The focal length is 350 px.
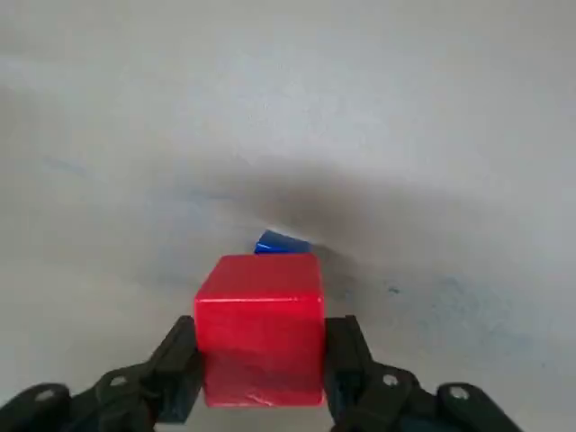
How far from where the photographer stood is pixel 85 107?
0.23m

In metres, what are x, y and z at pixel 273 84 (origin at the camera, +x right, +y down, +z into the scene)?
(-0.011, -0.085, 0.217)

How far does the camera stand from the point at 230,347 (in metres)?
0.12

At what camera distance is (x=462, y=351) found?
9.41 inches

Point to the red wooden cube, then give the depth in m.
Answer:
[259,328], 0.117 m

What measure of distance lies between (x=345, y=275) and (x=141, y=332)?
0.15m

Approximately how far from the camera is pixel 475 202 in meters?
0.22

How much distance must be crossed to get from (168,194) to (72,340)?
5.36 inches

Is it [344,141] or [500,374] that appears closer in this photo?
[344,141]

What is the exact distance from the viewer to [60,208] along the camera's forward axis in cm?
24.0

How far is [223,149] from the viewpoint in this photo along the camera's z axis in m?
0.23

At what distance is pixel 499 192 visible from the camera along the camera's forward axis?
0.22 meters

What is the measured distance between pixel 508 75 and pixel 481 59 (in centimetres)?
1.9

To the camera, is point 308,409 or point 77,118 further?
point 308,409

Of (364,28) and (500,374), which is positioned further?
(500,374)

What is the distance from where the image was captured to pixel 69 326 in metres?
0.26

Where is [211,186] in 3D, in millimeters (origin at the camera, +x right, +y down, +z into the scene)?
(-52, -22, 231)

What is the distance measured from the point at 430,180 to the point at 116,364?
0.26 meters
